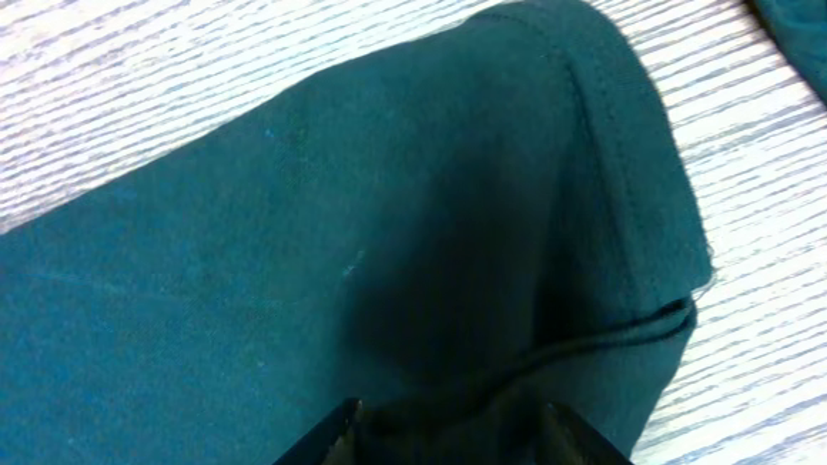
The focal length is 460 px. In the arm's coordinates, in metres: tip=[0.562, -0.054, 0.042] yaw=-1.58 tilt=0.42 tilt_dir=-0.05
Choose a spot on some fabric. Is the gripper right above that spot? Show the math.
Fabric: pixel (417, 247)
Where the gripper would land: (450, 387)
Gap right in the image ≈ -0.009 m
Gap up in the image ≈ 0.037 m
Image right, in the arm's axes = (cos(yaw), sin(yaw)) = (cos(-1.58), sin(-1.58)) = (-0.009, -1.000)
Image up, in the arm's axes = (-sin(yaw), cos(yaw)) = (1.000, -0.009)
Move = gap right × image right + gap up × image up = -0.009 × (-0.009, -1.000) + 0.037 × (1.000, -0.009) = (0.037, 0.009) m
Goal = tip + move = (0.562, -0.054) + (0.037, 0.009) = (0.599, -0.045) m
Length of the move = √(0.037² + 0.009²) = 0.038 m
Lined up (within 0.02 m)? 0.038 ≥ 0.02, so no
